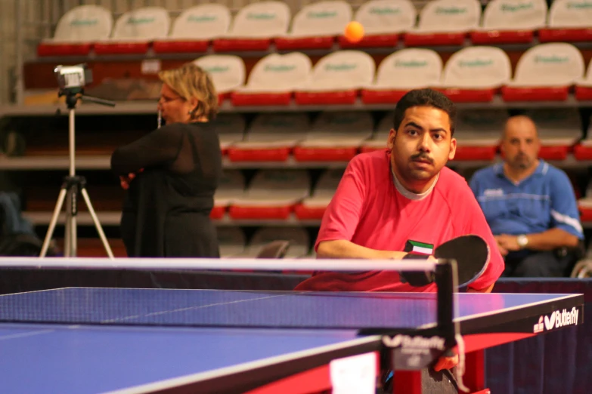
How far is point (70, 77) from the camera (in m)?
9.749
